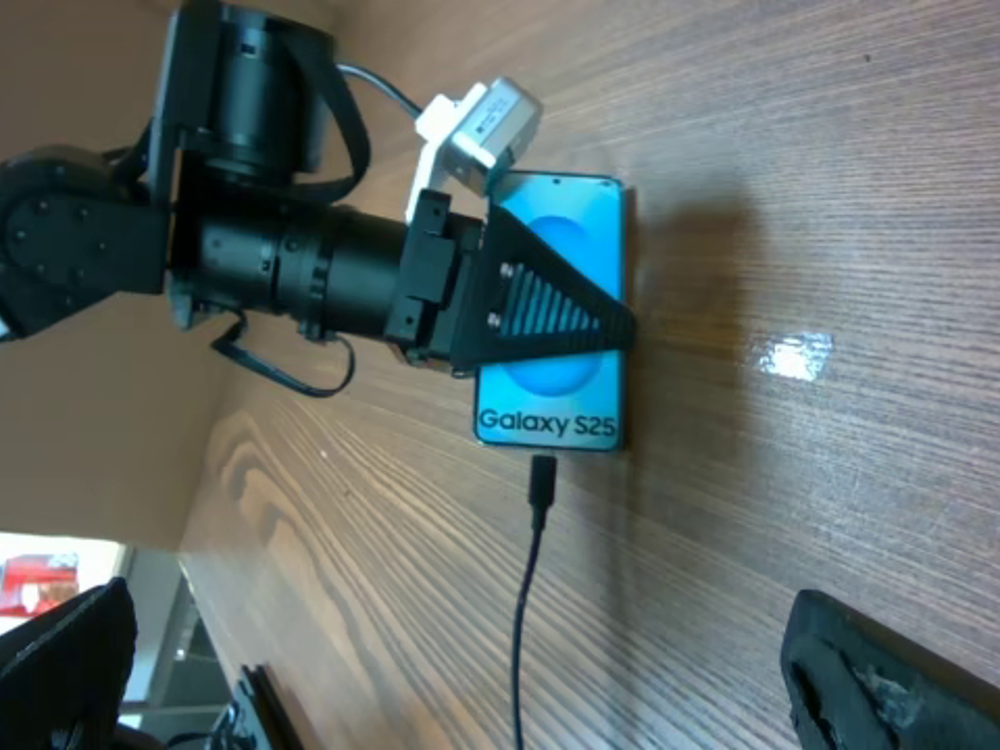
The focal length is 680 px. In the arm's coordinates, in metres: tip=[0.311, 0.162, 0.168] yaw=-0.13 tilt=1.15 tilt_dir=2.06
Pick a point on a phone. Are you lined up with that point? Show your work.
Phone: at (546, 398)
Where the gripper would land, going straight down: (951, 645)
Offset right in the picture ≈ -0.119 m
Offset up in the picture ≈ 0.103 m
Picture right, in the arm's axes = (cos(yaw), sin(yaw)) = (cos(-0.13), sin(-0.13)) = (0.992, -0.130)
Picture up, in the arm's axes = (-sin(yaw), cos(yaw)) = (0.130, 0.992)
Move = offset right × picture right + offset up × picture up = -0.119 × (0.992, -0.130) + 0.103 × (0.130, 0.992) = (-0.105, 0.118) m
Target = tip + move = (0.311, 0.162) + (-0.105, 0.118) = (0.206, 0.280) m
Length of the move = √((-0.105)² + 0.118²) = 0.158 m
Lined up (within 0.02 m)? 0.158 ≥ 0.02, so no
